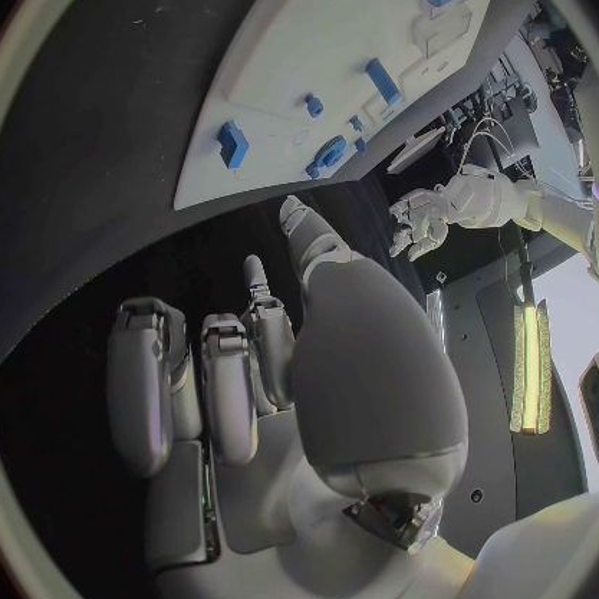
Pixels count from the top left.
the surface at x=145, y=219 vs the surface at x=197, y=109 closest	The surface at x=197, y=109
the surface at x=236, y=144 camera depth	0.121 m
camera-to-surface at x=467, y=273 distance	2.048 m
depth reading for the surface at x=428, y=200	0.340 m
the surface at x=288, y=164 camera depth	0.259 m
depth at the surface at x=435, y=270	2.294 m
